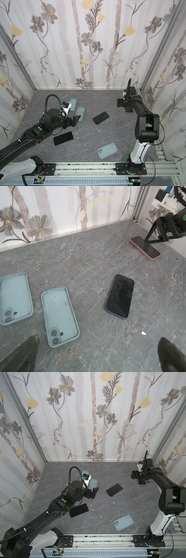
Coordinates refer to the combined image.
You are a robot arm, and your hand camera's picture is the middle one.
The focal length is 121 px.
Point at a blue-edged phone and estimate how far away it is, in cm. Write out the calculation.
Pixel: (119, 296)
Edges: (109, 292), (131, 299)
Size in pixels = √((131 − 109)² + (299 − 292)²) = 23 px
True size ≈ 7.2 cm
Distance = focal length × true size / size in pixels = 121 × 7.2 / 23 = 37.9 cm
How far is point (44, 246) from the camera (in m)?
0.489
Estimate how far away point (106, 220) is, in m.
0.710
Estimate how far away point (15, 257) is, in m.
0.434
